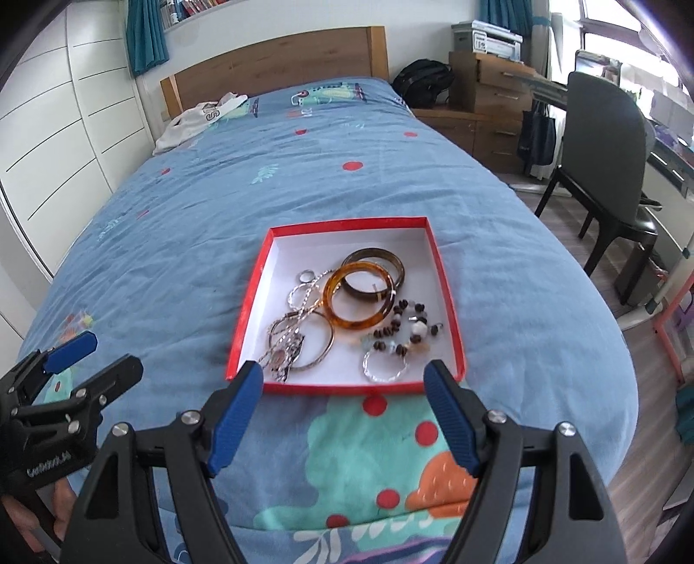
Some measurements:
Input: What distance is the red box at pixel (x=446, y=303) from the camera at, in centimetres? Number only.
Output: 24.0
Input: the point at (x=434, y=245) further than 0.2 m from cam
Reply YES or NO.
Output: YES
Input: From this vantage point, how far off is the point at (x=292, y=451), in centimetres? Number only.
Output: 19.4
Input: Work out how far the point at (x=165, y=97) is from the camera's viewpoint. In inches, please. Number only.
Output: 46.7
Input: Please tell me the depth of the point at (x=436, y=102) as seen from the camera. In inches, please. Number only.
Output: 51.9
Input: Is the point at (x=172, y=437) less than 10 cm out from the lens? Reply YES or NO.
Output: YES
